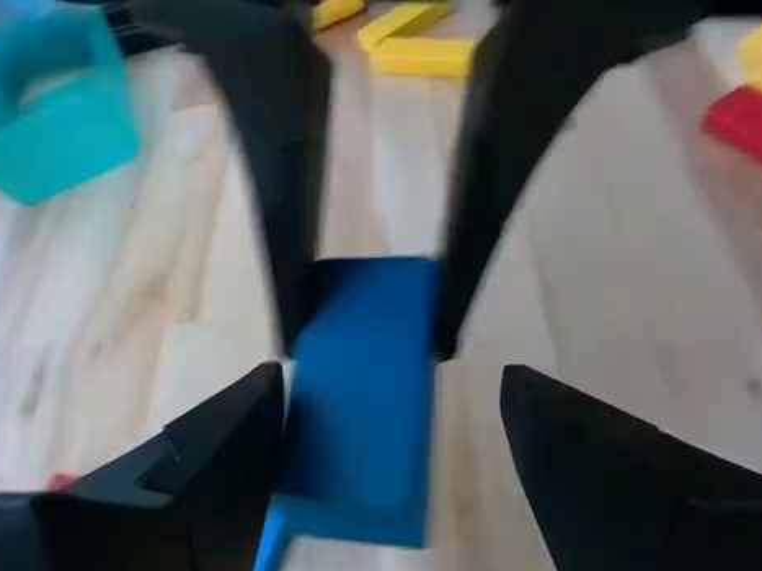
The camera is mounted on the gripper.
The side of the gripper that the yellow block at (402, 56) is on is the right.
To center the red block at (751, 121) on the tool axis, the gripper moves 21.4 cm to the right and 4.9 cm up.
Ignoring sideways offset, the red block at (751, 121) is ahead of the fingertips along the gripper's axis by 21.1 cm.
